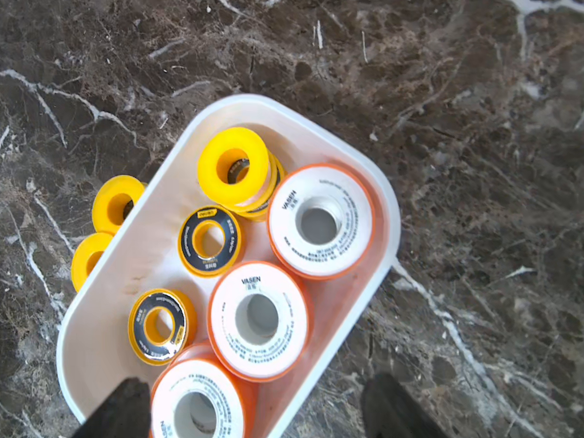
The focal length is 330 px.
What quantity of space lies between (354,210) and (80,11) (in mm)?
380

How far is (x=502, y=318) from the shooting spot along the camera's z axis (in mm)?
249

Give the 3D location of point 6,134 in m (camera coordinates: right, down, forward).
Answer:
(-0.329, -0.091, 0.338)

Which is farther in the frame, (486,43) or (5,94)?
(5,94)

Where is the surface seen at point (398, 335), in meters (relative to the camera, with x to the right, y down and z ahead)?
(0.076, 0.080, 0.256)

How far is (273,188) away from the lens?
252 mm

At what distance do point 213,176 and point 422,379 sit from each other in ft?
0.67

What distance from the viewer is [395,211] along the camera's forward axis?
0.20m

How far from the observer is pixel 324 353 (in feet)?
0.65

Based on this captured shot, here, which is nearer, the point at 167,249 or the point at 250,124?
the point at 250,124

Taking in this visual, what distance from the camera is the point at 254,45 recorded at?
0.31 metres

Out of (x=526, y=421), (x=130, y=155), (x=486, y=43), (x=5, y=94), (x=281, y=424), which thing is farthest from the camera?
(x=5, y=94)

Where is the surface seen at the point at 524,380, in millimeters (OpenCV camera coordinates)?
(153, 100, 243)

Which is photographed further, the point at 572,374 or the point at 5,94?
the point at 5,94

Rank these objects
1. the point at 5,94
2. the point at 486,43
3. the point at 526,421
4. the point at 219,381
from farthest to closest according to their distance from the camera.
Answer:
the point at 5,94 → the point at 486,43 → the point at 526,421 → the point at 219,381

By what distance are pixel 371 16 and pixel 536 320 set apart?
253 millimetres

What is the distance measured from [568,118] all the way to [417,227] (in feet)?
0.42

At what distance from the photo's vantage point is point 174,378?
226 mm

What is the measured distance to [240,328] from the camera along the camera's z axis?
8.86 inches

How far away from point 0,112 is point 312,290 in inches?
15.90

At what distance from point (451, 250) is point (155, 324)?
242 mm

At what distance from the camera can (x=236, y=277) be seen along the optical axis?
0.746ft

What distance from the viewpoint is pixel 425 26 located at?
28.4 cm
